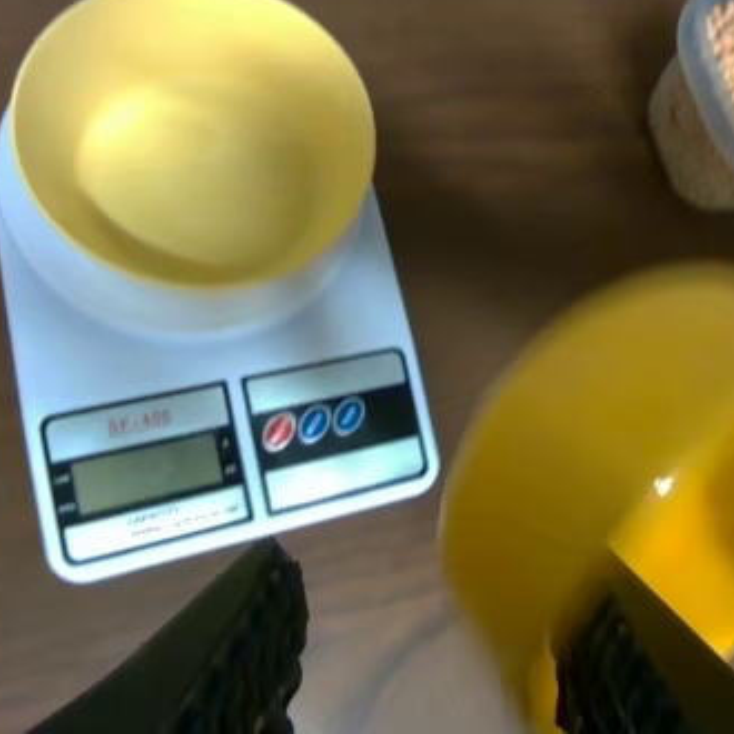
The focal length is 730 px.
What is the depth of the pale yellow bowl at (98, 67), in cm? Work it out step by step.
Physical size ≈ 11.7 cm
Edge pixels: (12, 131), (374, 131)
Apparent size = 374 - 12 = 362 px
Depth = focal length * physical size / apparent size = 730 * 11.7 / 362 = 23.6 cm
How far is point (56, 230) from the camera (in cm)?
22.0
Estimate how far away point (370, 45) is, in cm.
36.6
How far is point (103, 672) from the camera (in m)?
0.27
